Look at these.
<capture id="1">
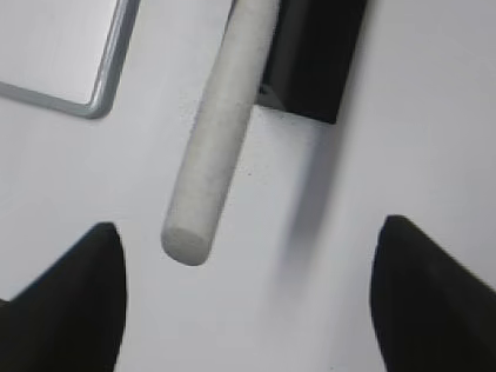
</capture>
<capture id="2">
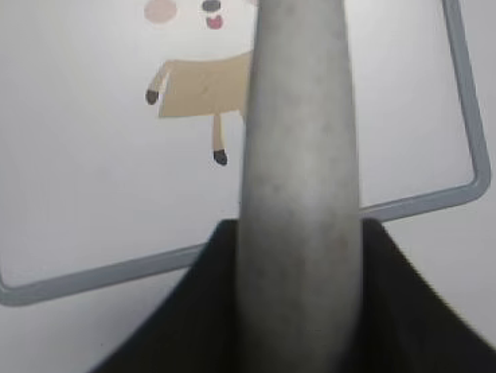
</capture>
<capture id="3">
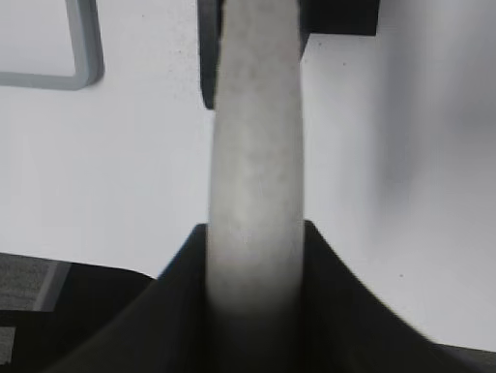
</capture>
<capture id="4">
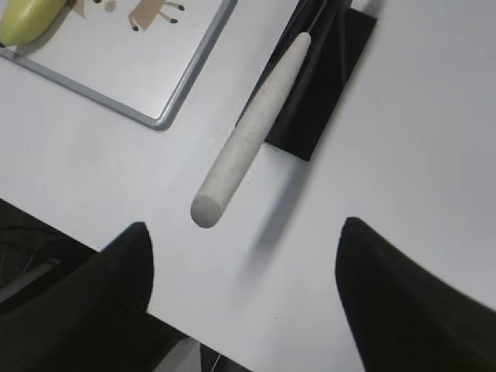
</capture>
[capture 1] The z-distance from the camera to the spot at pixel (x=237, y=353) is 35.1 centimeters.
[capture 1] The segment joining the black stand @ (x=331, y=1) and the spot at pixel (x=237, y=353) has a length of 21.5 centimeters.
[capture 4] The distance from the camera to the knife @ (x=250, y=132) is 21.0 centimeters.
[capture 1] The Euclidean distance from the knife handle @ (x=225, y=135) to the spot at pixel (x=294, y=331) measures 18.2 centimeters.
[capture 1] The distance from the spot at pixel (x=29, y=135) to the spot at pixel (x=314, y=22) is 18.9 centimeters.
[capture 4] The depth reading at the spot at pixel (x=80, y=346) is 7.1 centimeters.
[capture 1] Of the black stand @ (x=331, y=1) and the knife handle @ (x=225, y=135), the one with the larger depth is the black stand.
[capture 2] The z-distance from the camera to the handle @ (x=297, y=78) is 9.4 centimeters.
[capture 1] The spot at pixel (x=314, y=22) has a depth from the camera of 33.5 centimeters.
